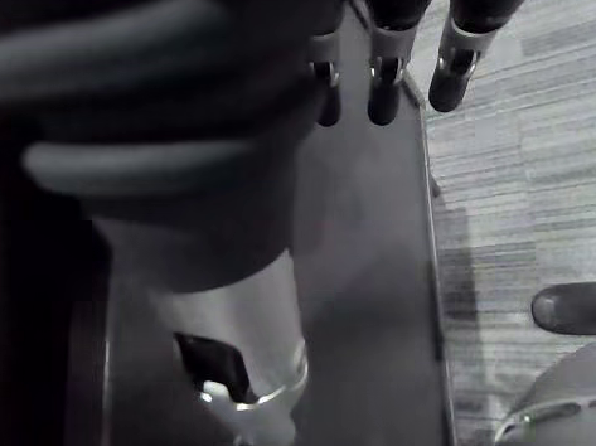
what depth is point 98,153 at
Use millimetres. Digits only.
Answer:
46
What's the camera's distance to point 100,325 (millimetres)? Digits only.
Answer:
77
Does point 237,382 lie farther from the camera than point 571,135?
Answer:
No
